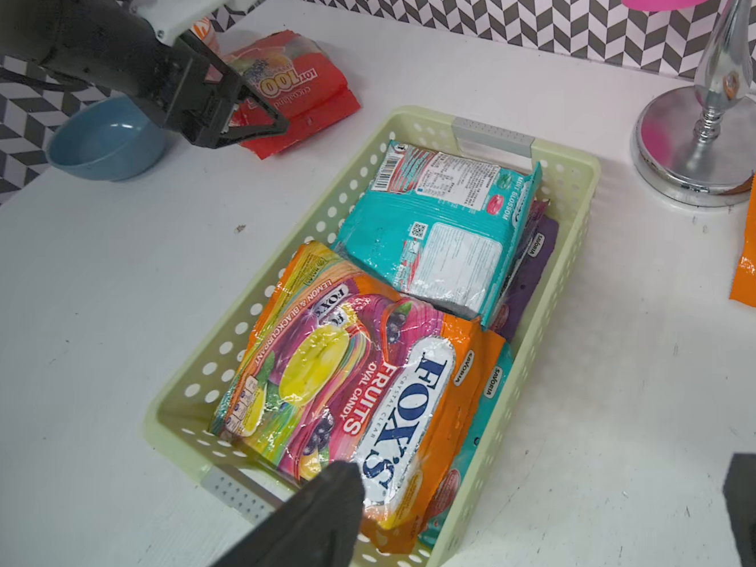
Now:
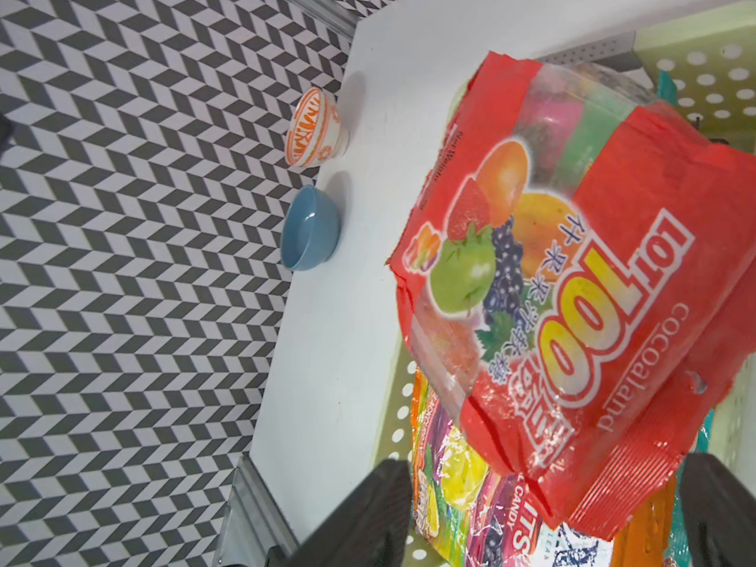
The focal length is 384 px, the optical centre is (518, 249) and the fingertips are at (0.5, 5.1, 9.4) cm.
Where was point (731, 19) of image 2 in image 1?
[580, 157]
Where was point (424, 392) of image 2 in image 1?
[280, 309]
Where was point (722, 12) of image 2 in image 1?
[578, 152]
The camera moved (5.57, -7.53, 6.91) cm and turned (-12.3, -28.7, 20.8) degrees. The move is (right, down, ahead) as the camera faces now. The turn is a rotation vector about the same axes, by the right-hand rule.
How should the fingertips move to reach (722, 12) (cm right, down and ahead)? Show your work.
Match in image 1: (578, 152)
Lens distortion: small, but non-square pixels can throw off triangulation
Depth ≈ 16.6 cm
Right of the camera ≈ 8.8 cm
Down from the camera ≈ -9.7 cm
From the fingertips = (right, down, depth) − fingertips = (8.8, -9.7, 16.6) − (0.5, 5.1, 9.4) = (8.3, -14.8, 7.2) cm
Is that point where the fingertips would close? no
